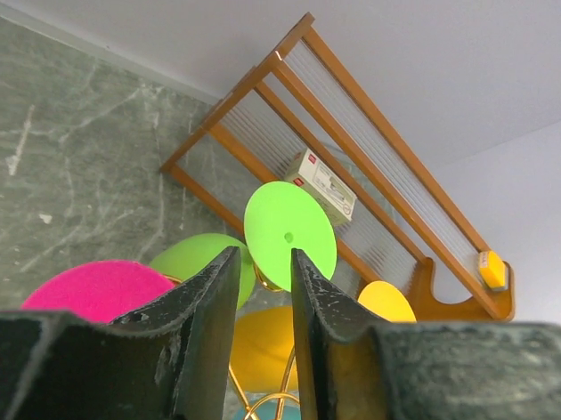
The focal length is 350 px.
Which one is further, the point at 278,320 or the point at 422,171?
the point at 422,171

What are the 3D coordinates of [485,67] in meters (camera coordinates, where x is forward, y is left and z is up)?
(0.612, -0.362, 0.252)

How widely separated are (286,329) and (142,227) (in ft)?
0.992

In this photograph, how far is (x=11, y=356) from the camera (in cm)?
3.2

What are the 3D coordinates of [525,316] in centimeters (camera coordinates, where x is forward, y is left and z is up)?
(71.5, -50.9, -22.1)

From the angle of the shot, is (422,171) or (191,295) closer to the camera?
(191,295)

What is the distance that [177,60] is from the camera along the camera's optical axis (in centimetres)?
59.5

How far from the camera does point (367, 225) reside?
1.981ft

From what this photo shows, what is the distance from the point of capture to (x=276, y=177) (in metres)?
0.488

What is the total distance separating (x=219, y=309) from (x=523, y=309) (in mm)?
835

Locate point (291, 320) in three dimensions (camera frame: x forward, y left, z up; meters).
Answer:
(0.305, -0.010, -0.097)

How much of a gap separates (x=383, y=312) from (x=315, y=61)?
291mm

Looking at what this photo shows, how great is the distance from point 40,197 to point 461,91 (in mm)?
725

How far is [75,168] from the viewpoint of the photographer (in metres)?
0.471

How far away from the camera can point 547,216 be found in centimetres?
72.4

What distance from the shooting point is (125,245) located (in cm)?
48.3

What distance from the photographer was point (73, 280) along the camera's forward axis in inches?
5.43

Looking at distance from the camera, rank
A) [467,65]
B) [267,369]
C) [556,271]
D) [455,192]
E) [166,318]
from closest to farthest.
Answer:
1. [166,318]
2. [267,369]
3. [467,65]
4. [556,271]
5. [455,192]

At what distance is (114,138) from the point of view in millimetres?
520

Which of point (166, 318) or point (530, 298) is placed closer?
point (166, 318)

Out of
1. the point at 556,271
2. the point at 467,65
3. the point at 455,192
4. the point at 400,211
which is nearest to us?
the point at 400,211

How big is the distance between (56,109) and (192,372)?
1.738 ft

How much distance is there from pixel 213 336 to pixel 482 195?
2.964 ft
